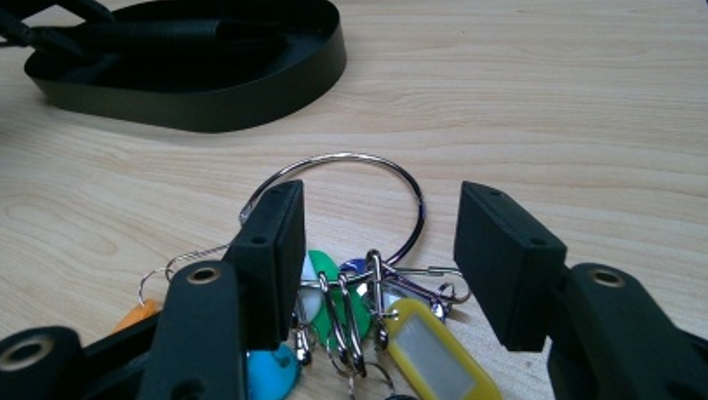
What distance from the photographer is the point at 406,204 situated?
17.9 centimetres

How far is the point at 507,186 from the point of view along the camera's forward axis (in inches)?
6.96

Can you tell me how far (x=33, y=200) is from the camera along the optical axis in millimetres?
229

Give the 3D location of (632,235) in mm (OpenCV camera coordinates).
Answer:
(110, 14, 149)

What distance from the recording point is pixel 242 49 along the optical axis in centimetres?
29.0

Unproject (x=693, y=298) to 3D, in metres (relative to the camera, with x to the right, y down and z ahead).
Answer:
(0.115, 0.033, 0.129)

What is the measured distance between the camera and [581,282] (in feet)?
0.22

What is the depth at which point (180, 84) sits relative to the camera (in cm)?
30.9

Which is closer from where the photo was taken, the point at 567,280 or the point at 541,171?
the point at 567,280

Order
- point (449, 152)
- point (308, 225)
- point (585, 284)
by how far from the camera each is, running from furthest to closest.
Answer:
point (449, 152) > point (308, 225) > point (585, 284)

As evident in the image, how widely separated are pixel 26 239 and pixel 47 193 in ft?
0.13

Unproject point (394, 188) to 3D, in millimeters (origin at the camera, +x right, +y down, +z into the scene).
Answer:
(20, -6, 187)

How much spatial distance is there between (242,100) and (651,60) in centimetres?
25.0

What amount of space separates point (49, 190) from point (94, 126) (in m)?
0.07

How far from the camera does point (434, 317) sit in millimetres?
125

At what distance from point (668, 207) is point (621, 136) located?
0.157 ft

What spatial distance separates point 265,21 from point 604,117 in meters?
0.29

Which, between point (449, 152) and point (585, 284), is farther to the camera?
point (449, 152)

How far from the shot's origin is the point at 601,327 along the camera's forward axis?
56 mm

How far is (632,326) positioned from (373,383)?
88mm

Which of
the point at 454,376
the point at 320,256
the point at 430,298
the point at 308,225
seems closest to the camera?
the point at 454,376

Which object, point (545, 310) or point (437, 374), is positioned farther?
point (437, 374)

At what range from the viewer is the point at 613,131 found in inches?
7.52
